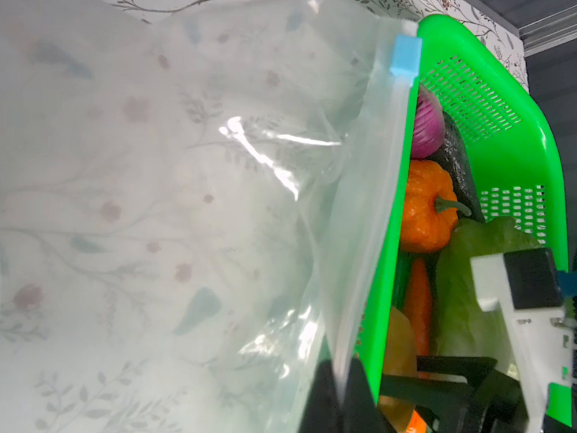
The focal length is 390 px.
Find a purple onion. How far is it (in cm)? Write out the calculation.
Position in the image: (427, 124)
Endpoints: (426, 157), (433, 95)
Size in the image = √((433 - 426)² + (157 - 95)²) = 62 px
True size ≈ 5.2 cm
Distance from the camera = focal length · true size / size in the image = 390 · 5.2 / 62 = 32.7 cm
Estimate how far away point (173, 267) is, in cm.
24.5
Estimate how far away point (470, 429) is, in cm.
20.0
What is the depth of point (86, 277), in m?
0.214
